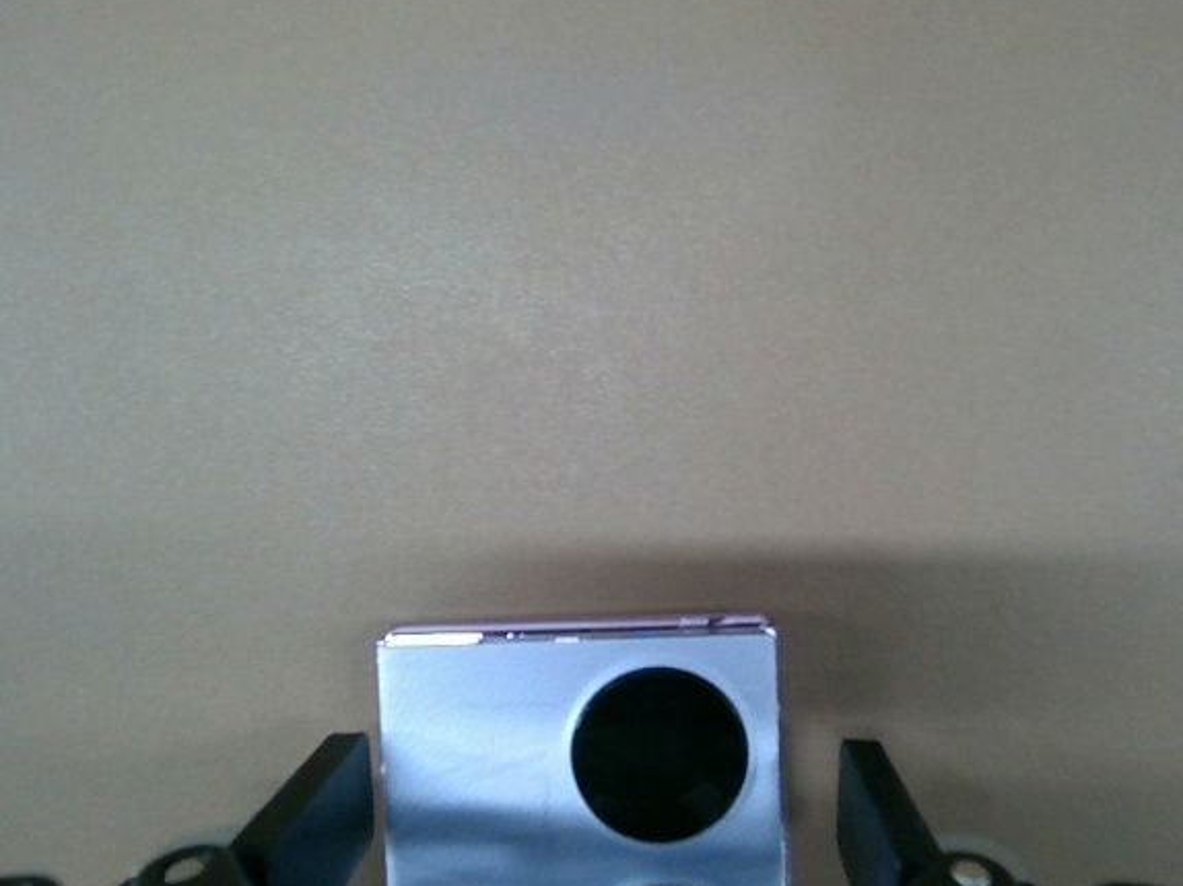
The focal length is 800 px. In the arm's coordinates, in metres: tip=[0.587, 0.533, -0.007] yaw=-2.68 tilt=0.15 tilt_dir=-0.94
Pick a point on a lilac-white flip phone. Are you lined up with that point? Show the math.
Lilac-white flip phone: pixel (578, 796)
Where the gripper would land: (612, 759)
Gap right in the image: about -0.003 m
Gap up in the image: about 0.003 m
Image right, in the arm's axes = (cos(yaw), sin(yaw)) = (cos(-2.68), sin(-2.68)) = (-0.895, -0.445)
Image up, in the arm's axes = (-sin(yaw), cos(yaw)) = (0.445, -0.895)
Move = gap right * image right + gap up * image up = -0.003 * (-0.895, -0.445) + 0.003 * (0.445, -0.895) = (0.004, -0.001) m
Target = tip + move = (0.587, 0.533) + (0.004, -0.001) = (0.591, 0.532) m
Length of the move = sqrt(0.004^2 + (-0.001)^2) = 0.004 m
Lined up (within 0.02 m)? 0.004 < 0.02, so yes
